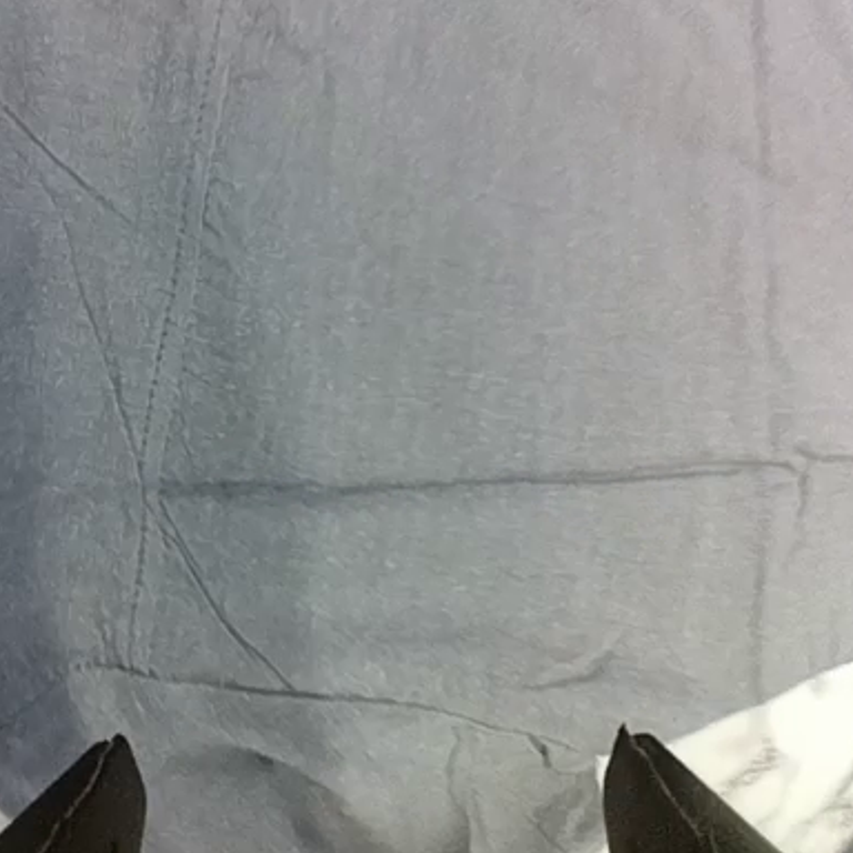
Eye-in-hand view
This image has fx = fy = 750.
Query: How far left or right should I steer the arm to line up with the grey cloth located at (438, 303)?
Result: Around 1.9 cm right.
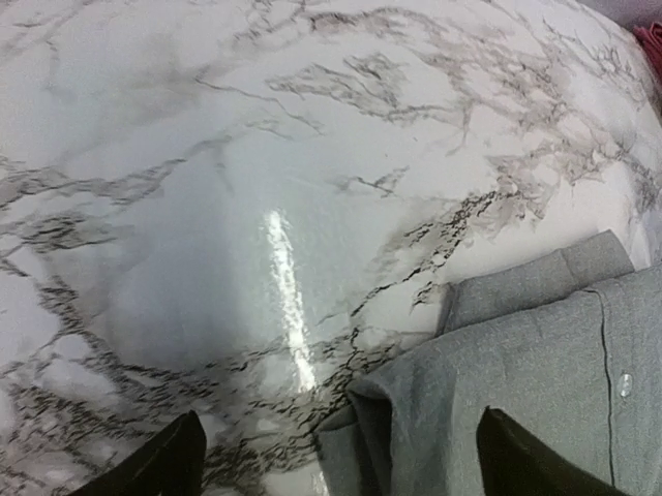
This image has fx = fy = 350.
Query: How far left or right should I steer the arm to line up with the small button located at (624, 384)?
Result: Around 14.7 cm right.
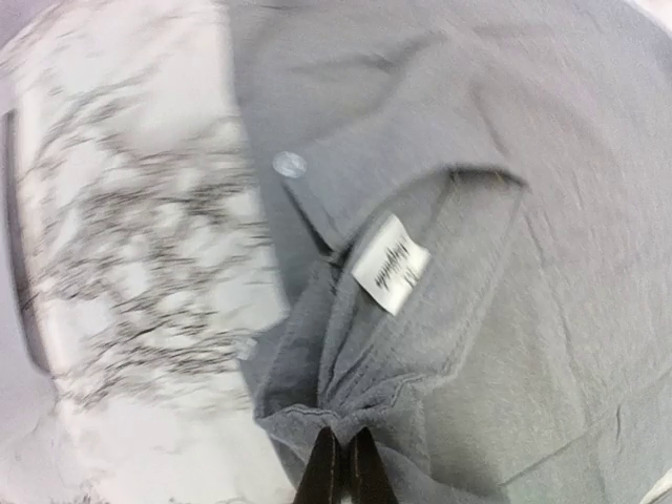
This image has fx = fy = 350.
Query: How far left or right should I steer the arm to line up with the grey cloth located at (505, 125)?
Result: Around 9.6 cm right.
